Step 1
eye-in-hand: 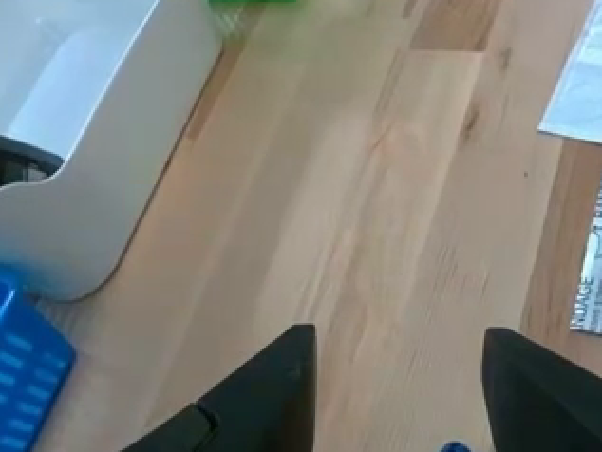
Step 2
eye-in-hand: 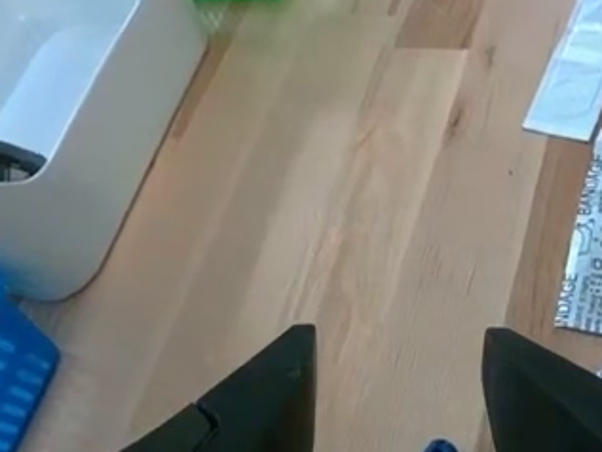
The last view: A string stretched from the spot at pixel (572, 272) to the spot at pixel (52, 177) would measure 21.3 cm.
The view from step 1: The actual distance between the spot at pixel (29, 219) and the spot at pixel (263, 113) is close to 12.6 cm.
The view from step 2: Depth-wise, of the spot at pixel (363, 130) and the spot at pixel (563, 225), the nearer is the spot at pixel (563, 225).
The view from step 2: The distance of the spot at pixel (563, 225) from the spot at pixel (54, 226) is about 21.1 cm.
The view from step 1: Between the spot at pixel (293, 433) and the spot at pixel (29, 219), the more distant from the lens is the spot at pixel (29, 219).
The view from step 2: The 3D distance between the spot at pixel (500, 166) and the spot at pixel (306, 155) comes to 9.0 cm.
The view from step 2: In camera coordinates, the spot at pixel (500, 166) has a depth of 25.6 cm.
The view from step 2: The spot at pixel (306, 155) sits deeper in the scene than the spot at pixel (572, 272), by 7.4 cm.
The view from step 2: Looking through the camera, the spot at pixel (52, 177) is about 26.6 cm away.
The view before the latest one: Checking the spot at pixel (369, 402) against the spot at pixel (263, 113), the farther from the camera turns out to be the spot at pixel (263, 113).
